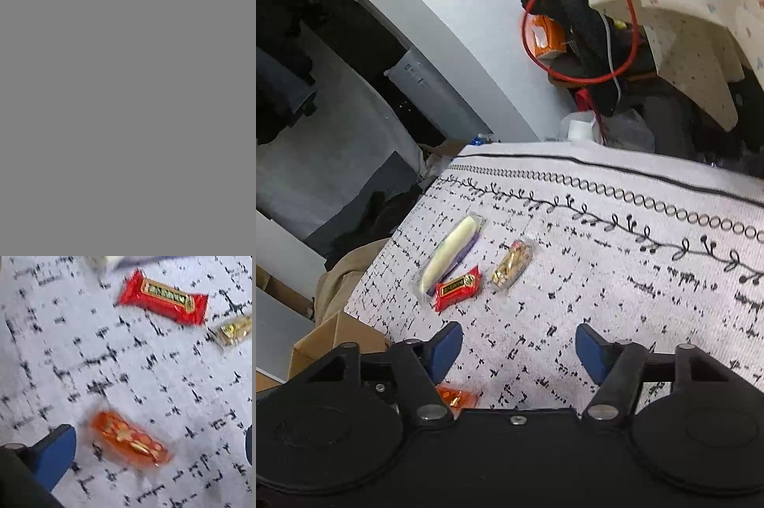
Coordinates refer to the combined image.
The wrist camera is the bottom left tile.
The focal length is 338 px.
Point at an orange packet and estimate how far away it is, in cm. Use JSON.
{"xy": [130, 439], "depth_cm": 20.5}
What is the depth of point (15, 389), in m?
0.22
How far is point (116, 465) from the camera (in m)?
0.21
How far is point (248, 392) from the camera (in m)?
0.28
